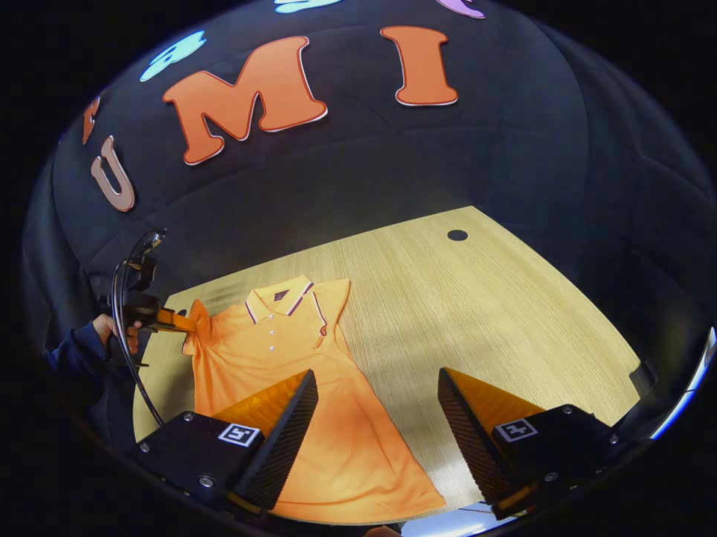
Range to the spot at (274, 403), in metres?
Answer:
0.099 metres
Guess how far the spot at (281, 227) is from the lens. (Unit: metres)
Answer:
0.601 metres
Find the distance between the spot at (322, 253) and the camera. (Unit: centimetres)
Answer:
63.6 centimetres
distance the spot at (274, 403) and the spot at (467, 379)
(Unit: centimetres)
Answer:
10.8 centimetres
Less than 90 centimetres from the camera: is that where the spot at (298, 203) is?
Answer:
yes
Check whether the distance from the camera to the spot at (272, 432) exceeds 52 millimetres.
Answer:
yes
